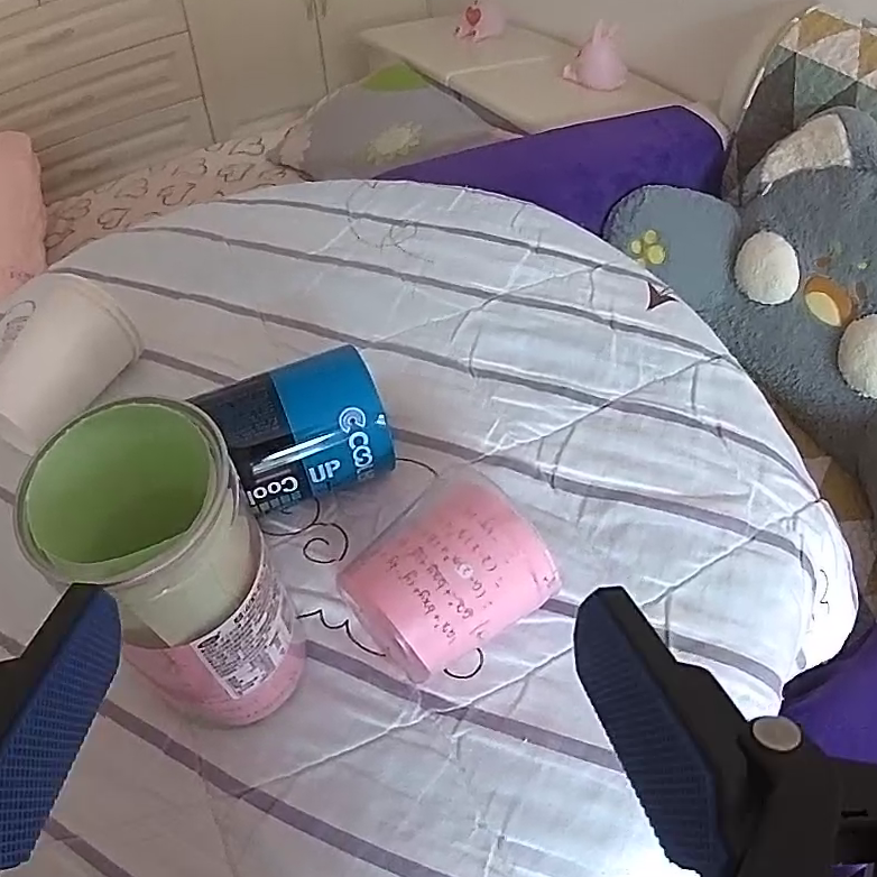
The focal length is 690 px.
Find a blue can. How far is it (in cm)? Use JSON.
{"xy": [305, 427], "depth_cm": 30.4}
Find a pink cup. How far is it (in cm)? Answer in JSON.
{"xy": [452, 573], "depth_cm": 24.6}
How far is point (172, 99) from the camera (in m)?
1.91
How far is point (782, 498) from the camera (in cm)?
30.5
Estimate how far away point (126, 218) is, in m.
1.47
